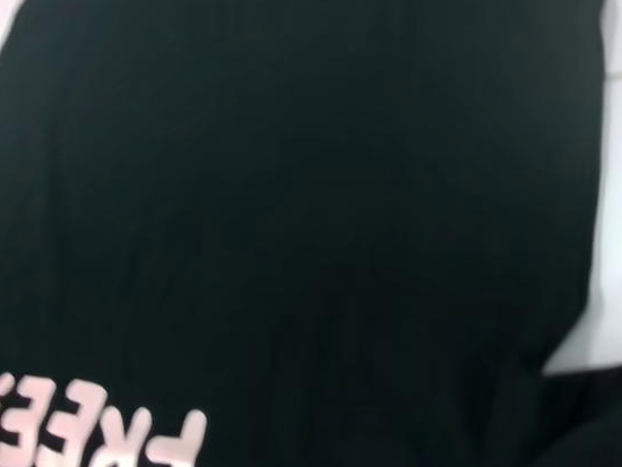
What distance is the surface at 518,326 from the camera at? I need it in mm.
I'd estimate 302 mm.
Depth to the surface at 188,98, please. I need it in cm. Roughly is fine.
Maybe 49 cm.
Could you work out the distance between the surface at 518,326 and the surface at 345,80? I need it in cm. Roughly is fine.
About 20 cm, straight-line.
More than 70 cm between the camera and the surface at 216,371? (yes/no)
No
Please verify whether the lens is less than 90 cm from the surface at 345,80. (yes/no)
Yes
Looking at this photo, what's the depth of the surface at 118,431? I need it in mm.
Depth: 381 mm.
